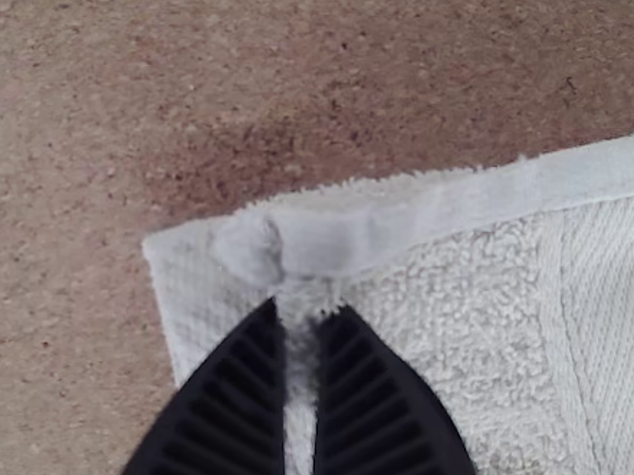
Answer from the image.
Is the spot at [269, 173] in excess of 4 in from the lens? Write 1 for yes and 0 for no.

1

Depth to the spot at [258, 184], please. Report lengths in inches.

About 5.7 in.

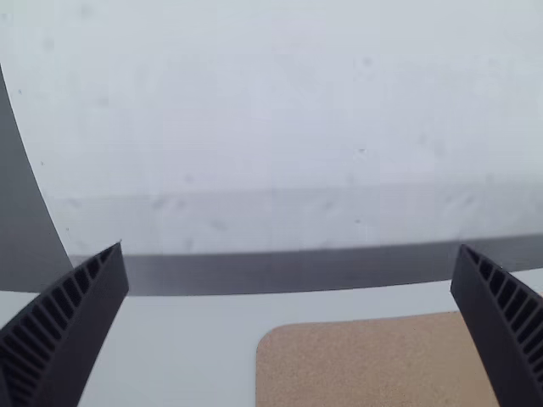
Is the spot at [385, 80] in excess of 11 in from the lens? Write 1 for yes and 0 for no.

1

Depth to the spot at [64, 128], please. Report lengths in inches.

About 26.8 in.

